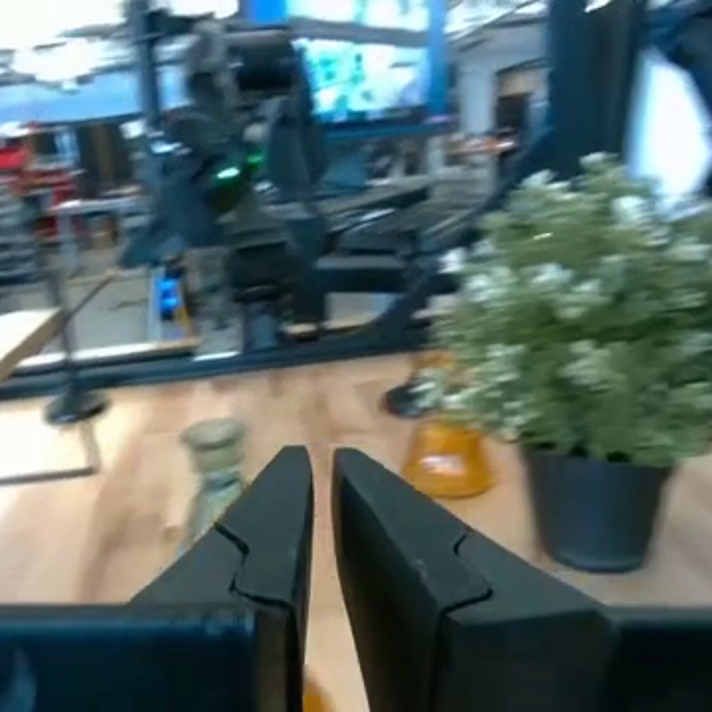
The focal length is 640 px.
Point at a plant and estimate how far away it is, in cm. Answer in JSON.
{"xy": [633, 333], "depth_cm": 28.9}
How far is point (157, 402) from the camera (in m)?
0.72
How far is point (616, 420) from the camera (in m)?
0.30
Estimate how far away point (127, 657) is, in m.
0.04
